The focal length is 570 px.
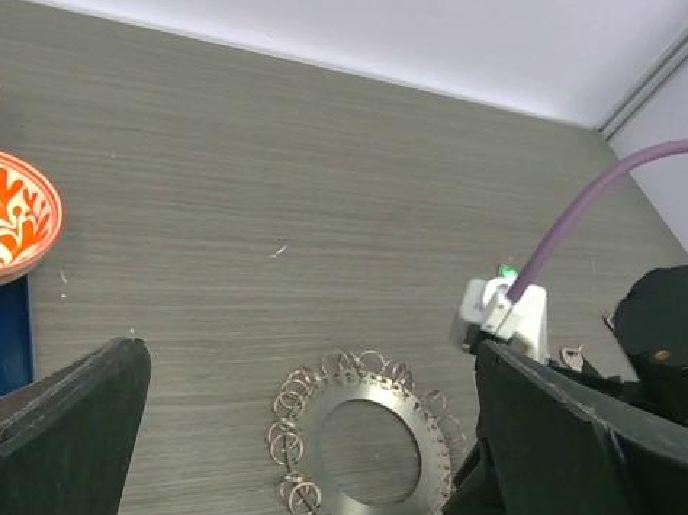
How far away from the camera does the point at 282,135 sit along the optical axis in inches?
25.08

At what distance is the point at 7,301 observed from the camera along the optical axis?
1.255 ft

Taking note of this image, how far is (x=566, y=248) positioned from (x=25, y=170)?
61.0 centimetres

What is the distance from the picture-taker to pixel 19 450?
0.271ft

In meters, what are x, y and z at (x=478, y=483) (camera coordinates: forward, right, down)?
(0.350, 0.083, 0.140)

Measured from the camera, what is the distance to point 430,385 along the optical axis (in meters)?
0.500

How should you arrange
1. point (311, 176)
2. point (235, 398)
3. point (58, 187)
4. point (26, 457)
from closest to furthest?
point (26, 457) < point (235, 398) < point (58, 187) < point (311, 176)

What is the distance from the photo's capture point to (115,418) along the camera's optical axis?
12.2cm

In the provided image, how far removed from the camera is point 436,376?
50.8 cm

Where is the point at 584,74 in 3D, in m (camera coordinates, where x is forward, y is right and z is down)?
(0.941, 0.388, -0.295)

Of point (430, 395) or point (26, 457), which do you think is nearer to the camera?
point (26, 457)

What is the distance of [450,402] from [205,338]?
0.719 feet

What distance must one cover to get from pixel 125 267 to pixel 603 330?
52.0cm

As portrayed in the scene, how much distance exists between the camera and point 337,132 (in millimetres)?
684

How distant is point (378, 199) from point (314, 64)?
0.242m

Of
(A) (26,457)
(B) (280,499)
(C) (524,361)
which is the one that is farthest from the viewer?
(B) (280,499)

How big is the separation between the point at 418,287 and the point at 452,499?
234mm

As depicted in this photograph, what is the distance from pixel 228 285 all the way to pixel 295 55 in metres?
0.409

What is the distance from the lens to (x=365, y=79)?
31.26 inches

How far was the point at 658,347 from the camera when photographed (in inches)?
9.61

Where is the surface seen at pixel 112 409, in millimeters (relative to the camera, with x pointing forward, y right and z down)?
(121, -50, 33)

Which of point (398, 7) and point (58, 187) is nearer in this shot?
point (58, 187)

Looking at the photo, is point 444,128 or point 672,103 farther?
point 672,103
